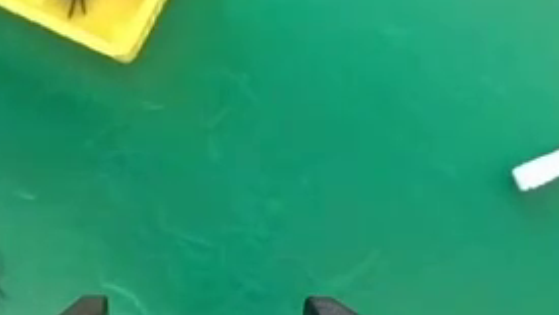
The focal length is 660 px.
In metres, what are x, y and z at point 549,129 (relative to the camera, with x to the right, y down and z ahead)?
(0.124, -0.012, 0.341)

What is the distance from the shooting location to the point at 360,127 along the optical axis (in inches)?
13.26

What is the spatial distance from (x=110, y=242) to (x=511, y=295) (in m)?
0.191

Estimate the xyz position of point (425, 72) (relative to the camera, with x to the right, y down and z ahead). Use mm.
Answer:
(68, -40, 344)

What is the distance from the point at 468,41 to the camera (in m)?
0.348

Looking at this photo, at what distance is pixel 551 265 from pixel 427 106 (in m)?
0.093

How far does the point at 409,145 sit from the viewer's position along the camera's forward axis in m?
0.336

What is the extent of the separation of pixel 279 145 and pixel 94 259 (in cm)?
10.7

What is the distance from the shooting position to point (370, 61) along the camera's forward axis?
34.3 centimetres

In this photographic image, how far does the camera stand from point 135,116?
13.09 inches

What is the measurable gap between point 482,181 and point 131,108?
17.4 cm

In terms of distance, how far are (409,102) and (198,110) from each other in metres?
0.103

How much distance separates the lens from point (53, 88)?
1.093ft

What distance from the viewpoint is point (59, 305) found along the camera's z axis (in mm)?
311

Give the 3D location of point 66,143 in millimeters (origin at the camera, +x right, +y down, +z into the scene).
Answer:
(-109, -8, 328)

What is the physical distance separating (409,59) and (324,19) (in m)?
0.046

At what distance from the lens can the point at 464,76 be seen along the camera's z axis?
34.4 cm

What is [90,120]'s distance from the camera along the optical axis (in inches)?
13.02
